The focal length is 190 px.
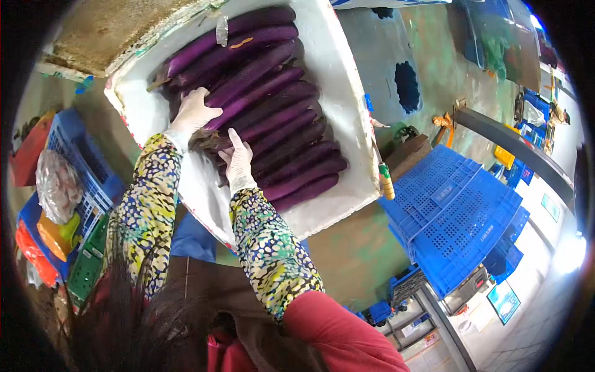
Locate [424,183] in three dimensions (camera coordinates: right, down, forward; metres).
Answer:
(0.624, -0.028, 0.795)

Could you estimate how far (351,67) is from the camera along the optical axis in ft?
0.99

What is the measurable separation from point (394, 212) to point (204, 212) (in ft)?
2.58

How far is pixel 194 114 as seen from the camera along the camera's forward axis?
0.987 feet

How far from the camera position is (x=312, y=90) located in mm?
515

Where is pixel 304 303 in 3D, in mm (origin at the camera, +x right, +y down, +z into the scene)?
(7, 155, 223)

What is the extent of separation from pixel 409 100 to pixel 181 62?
35.28 inches

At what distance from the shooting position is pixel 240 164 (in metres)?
0.40

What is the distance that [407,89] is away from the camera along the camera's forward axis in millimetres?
680

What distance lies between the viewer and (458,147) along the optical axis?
123.5cm

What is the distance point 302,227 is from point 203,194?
28.1cm

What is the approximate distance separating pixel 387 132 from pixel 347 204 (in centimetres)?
64.8

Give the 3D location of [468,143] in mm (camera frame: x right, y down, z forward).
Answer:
(1589, -431, 1204)

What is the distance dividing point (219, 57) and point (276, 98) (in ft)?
0.60

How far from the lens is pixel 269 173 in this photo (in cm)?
56.2

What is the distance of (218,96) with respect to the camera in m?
0.36

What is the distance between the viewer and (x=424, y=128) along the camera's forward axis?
99.4 cm
